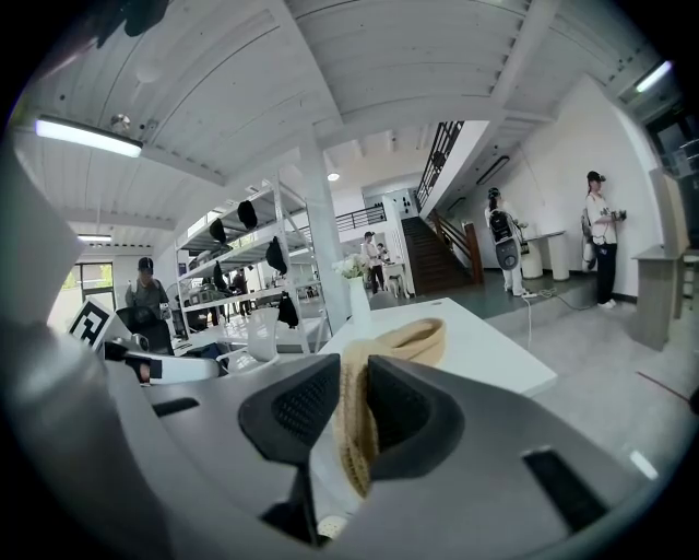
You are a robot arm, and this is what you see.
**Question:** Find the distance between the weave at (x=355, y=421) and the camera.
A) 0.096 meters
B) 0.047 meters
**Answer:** A)

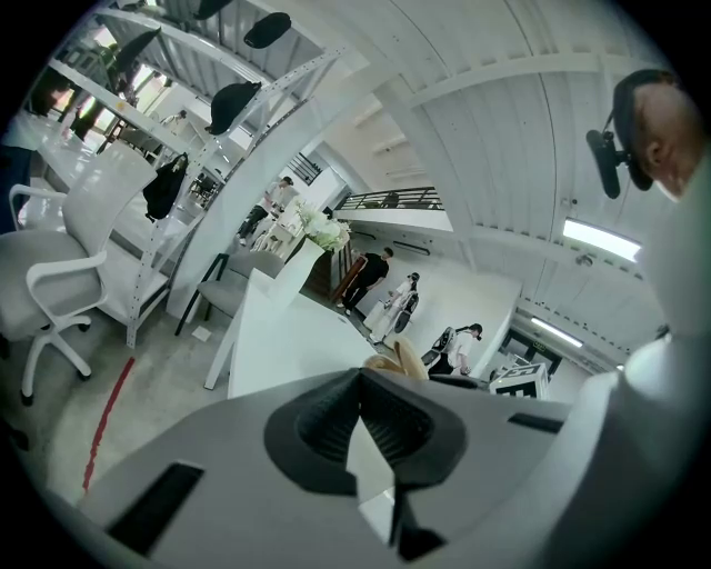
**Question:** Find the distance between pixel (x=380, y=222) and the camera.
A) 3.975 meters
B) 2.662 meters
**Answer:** A)

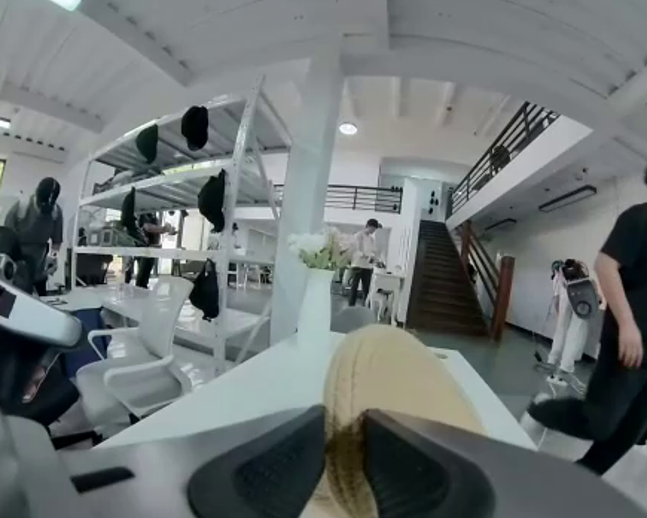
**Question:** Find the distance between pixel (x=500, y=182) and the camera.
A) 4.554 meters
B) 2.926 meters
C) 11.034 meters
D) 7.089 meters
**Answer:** B)

